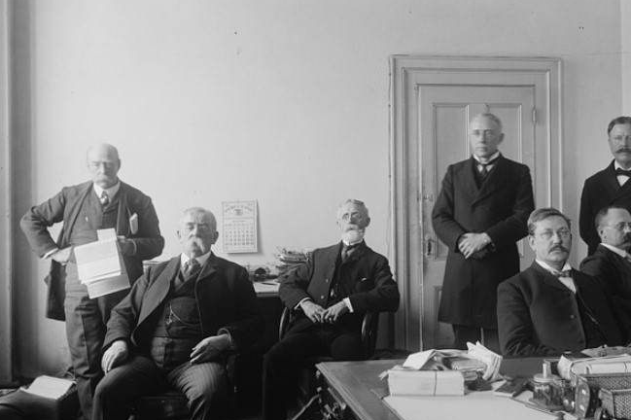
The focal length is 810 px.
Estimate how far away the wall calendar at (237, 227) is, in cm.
467.2
